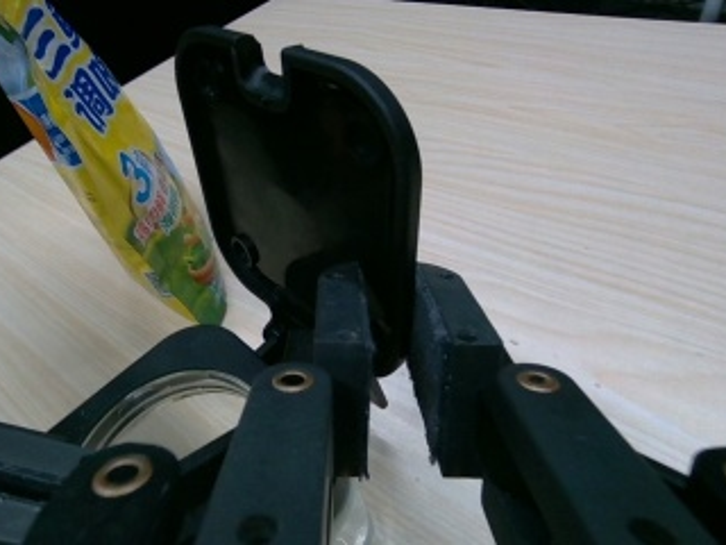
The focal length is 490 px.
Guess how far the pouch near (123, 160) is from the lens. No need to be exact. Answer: Maybe 20cm.
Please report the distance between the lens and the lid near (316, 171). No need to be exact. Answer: That's 9cm.
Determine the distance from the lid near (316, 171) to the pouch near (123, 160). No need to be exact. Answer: ~14cm
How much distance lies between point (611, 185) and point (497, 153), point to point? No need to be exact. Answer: Straight line: 7cm.
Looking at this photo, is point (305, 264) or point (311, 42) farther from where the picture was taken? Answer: Point (311, 42).
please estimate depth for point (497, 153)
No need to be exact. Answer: Roughly 33cm.
